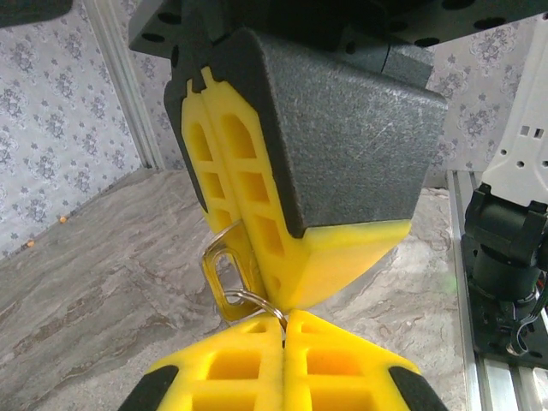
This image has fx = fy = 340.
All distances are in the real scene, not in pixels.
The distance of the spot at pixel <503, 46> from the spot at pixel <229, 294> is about 65 cm.
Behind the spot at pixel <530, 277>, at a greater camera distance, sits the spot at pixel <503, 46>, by 19 cm.
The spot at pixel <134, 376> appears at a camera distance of 37 cm.
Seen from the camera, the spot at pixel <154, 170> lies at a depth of 83 cm.
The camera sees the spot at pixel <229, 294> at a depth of 9 cm.
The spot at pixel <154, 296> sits 47 cm from the camera.
